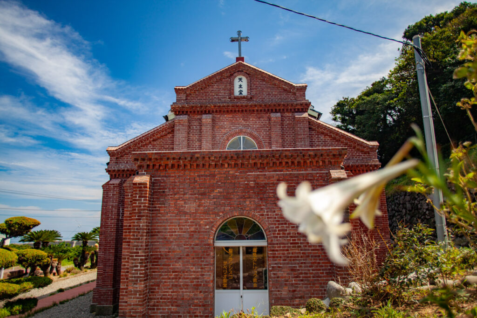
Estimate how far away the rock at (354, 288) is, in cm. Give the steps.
Endpoints: (347, 287), (361, 287)
Physical size ~ 32.9 cm
Size in pixels = 361 - 347 = 14 px
Focal length ~ 290 px
Depth = focal length * physical size / size in pixels = 290 * 32.9 / 14 = 681.5 cm
